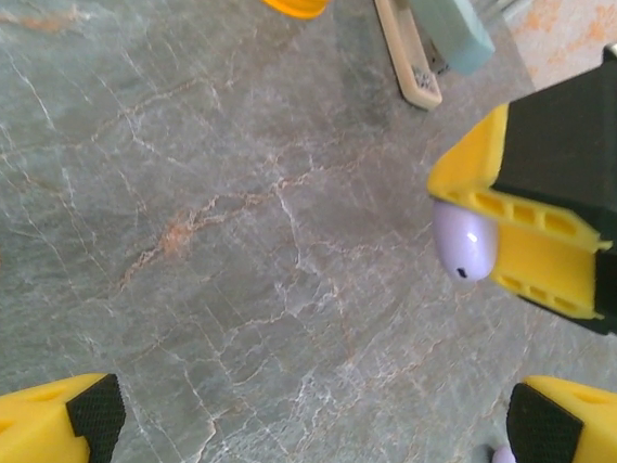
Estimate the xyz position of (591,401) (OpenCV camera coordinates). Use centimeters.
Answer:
(4.8, 2.9, 7.1)

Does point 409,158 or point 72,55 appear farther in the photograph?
point 409,158

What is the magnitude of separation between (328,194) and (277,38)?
0.105m

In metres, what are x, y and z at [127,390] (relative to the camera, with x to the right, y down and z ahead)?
(-0.061, 0.054, 0.142)

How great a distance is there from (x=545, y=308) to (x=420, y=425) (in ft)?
0.288

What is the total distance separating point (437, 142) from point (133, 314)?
0.902 feet

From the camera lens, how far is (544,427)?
0.240ft

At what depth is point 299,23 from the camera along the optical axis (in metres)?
0.283

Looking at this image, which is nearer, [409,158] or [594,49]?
[409,158]

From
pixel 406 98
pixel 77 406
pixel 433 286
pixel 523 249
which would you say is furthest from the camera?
pixel 406 98

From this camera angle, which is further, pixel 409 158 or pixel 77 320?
pixel 409 158

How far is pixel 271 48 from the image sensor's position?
256 millimetres

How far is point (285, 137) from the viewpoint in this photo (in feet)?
0.772

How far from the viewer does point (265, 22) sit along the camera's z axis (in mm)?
261

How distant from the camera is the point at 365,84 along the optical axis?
1.011 feet

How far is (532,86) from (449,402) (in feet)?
1.661

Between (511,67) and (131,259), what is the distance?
0.554 meters

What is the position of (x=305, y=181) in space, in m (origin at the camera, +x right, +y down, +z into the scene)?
(-0.002, -0.027, 0.233)

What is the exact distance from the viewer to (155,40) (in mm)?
203

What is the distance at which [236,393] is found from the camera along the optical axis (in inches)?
6.54

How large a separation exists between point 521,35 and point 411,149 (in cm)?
49.1

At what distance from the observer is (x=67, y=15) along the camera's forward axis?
7.03 inches

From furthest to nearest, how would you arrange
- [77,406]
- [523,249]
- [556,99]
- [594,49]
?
[594,49] → [523,249] → [556,99] → [77,406]
